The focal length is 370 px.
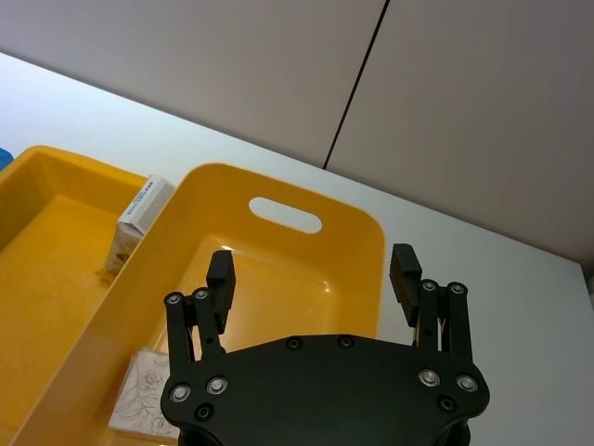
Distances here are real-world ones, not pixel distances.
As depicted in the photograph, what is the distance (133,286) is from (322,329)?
0.644 feet

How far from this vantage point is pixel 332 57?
0.46 m

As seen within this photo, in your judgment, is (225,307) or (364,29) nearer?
(225,307)

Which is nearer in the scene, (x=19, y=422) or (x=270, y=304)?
(x=19, y=422)

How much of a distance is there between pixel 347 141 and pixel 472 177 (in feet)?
0.63

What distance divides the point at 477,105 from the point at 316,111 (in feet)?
0.70

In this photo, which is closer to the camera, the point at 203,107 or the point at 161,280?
the point at 161,280

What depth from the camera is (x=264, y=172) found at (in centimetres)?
55.1

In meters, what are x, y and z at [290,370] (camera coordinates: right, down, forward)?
(-0.003, 0.046, 0.113)

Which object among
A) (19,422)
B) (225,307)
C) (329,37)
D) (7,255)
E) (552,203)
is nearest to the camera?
(225,307)

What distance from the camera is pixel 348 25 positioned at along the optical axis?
421 millimetres

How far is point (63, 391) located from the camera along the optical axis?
0.23 meters

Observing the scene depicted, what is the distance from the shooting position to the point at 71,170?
0.38 meters

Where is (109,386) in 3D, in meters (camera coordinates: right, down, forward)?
(-0.155, 0.135, 0.297)

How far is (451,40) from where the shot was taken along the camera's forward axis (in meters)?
0.40

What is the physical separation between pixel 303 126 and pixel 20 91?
41.9cm

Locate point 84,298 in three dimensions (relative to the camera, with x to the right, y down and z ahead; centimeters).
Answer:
(-21.3, 7.6, 36.1)

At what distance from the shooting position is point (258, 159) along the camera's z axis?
570 millimetres

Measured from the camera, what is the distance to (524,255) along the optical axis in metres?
0.56

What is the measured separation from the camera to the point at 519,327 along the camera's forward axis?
0.47 m

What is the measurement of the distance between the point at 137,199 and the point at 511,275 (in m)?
0.50

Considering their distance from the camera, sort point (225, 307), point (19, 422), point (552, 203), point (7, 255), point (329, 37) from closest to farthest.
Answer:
point (225, 307) → point (19, 422) → point (7, 255) → point (329, 37) → point (552, 203)

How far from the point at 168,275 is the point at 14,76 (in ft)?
1.49
